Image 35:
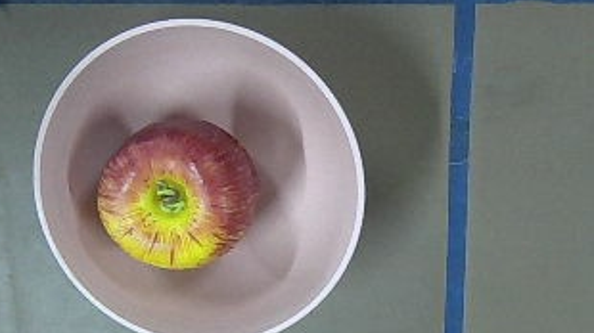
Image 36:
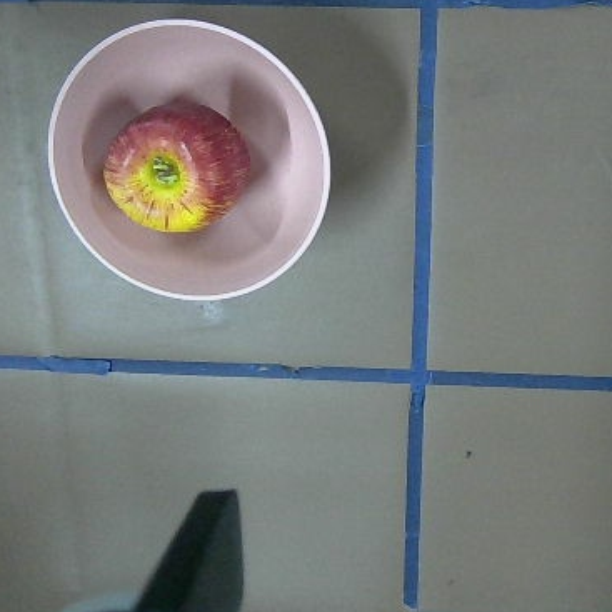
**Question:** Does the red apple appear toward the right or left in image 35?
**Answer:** left

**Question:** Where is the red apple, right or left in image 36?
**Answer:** left

